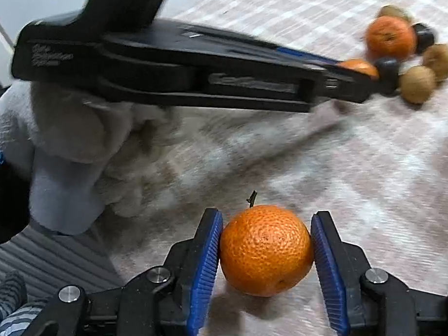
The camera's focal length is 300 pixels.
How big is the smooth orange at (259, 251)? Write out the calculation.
Actual size ≈ 3.5 cm
Endpoints: (221, 269), (307, 231)
Size in pixels = √((307 − 221)² + (269 − 231)²) = 94 px
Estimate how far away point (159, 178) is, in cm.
19.2
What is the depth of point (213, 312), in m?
0.128
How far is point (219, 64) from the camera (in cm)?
9.5
